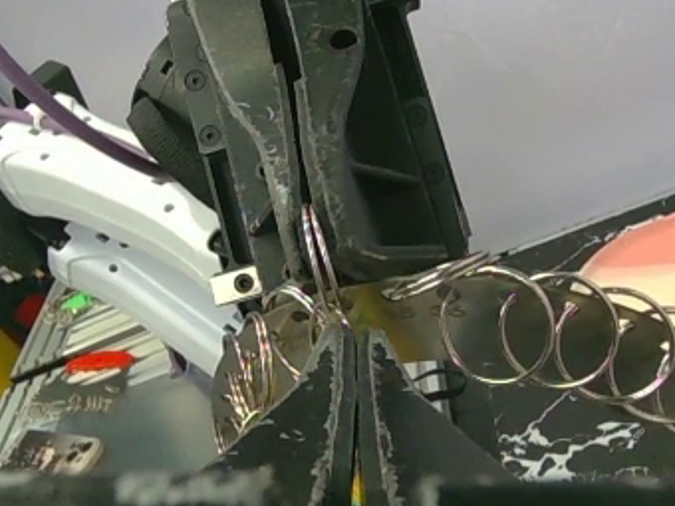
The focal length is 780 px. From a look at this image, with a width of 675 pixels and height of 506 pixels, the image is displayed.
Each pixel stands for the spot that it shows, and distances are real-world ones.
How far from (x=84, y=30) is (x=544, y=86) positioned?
0.43m

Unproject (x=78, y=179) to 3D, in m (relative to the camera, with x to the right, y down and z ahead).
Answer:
(-0.143, -0.041, 0.433)

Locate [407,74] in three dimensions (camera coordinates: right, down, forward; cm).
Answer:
(2.2, -5.5, 24.0)

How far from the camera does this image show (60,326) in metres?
1.09

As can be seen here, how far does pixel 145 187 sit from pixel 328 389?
33.1cm

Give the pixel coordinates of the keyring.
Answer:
[616, 348]

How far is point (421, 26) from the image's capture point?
0.69 m

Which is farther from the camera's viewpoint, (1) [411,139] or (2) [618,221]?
(2) [618,221]

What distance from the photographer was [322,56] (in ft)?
0.67

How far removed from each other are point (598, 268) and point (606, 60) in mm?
196

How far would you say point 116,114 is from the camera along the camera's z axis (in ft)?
2.49

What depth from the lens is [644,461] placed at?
21.00 inches

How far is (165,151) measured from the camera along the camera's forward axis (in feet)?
1.09

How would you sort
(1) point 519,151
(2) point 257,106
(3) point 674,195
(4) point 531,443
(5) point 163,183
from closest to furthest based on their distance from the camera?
(2) point 257,106, (5) point 163,183, (4) point 531,443, (3) point 674,195, (1) point 519,151

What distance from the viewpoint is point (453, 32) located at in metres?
0.69

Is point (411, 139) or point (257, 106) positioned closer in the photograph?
point (257, 106)

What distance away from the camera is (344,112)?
0.18 meters

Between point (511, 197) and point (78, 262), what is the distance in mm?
459
